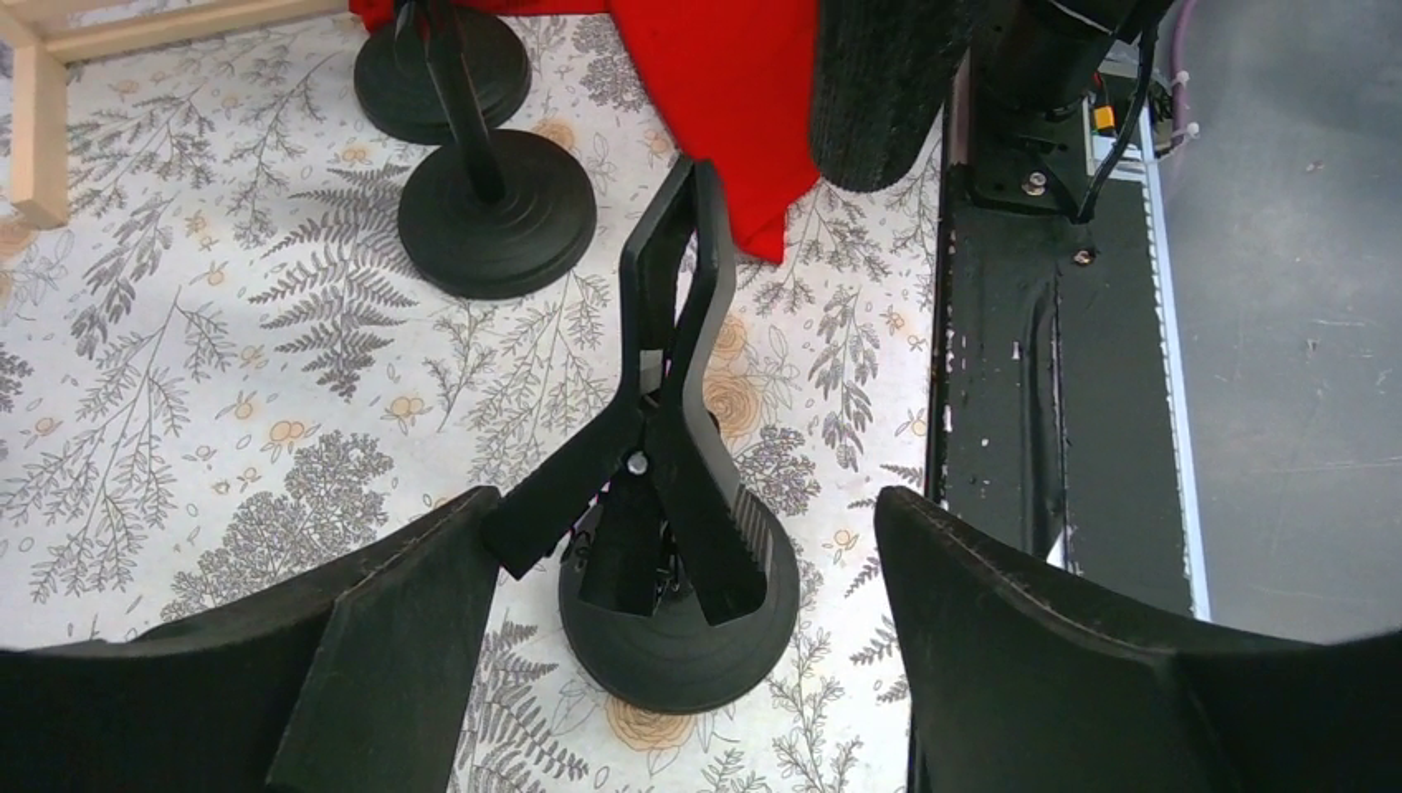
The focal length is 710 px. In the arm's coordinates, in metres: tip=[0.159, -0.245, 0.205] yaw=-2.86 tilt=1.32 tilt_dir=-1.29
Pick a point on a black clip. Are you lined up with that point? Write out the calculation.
Black clip: at (645, 463)
Spot straight below the gripper: (694, 493)
Offset right in the picture ~ -0.008 m
Offset up in the picture ~ -0.004 m
Picture right, in the arm's axes = (cos(yaw), sin(yaw)) = (cos(-2.86), sin(-2.86)) = (-0.961, -0.278)
Picture up, in the arm's axes = (-sin(yaw), cos(yaw)) = (0.278, -0.961)
Move = offset right * picture right + offset up * picture up = -0.008 * (-0.961, -0.278) + (-0.004) * (0.278, -0.961) = (0.007, 0.006) m
Goal = tip + move = (0.159, -0.245) + (0.007, 0.006) = (0.166, -0.239) m
Length of the move = sqrt(0.007**2 + 0.006**2) = 0.009 m
Lined up (within 0.02 m)? 0.009 < 0.02, so yes
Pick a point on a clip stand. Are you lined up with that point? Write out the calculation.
Clip stand: at (498, 210)
Spot straight below the gripper: (694, 493)
Offset right in the picture ~ -0.109 m
Offset up in the picture ~ 0.218 m
Picture right, in the arm's axes = (cos(yaw), sin(yaw)) = (cos(-2.86), sin(-2.86)) = (-0.961, -0.278)
Picture up, in the arm's axes = (-sin(yaw), cos(yaw)) = (0.278, -0.961)
Move = offset right * picture right + offset up * picture up = -0.109 * (-0.961, -0.278) + 0.218 * (0.278, -0.961) = (0.165, -0.179) m
Goal = tip + move = (0.159, -0.245) + (0.165, -0.179) = (0.324, -0.424) m
Length of the move = sqrt(0.165**2 + (-0.179)**2) = 0.243 m
Lined up (within 0.02 m)? 0.243 >= 0.02, so no
